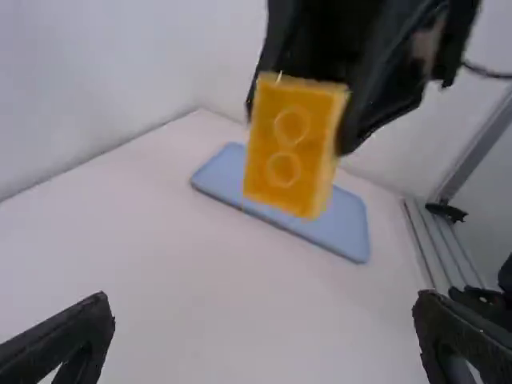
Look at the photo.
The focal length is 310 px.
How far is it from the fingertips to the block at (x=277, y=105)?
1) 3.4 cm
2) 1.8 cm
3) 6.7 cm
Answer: 3)
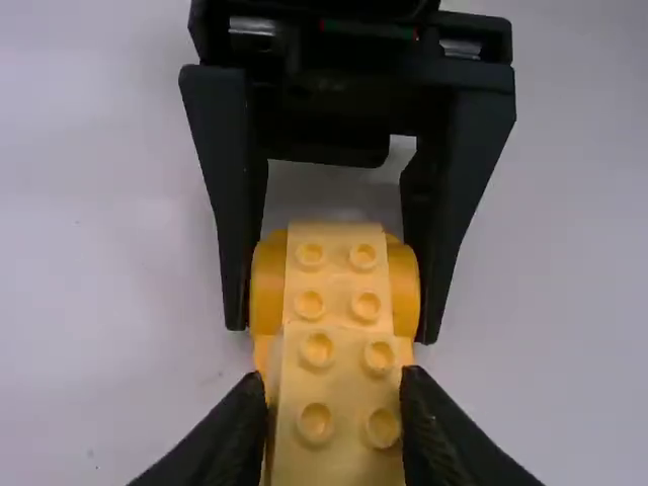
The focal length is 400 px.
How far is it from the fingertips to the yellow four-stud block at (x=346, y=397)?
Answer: 0.8 cm
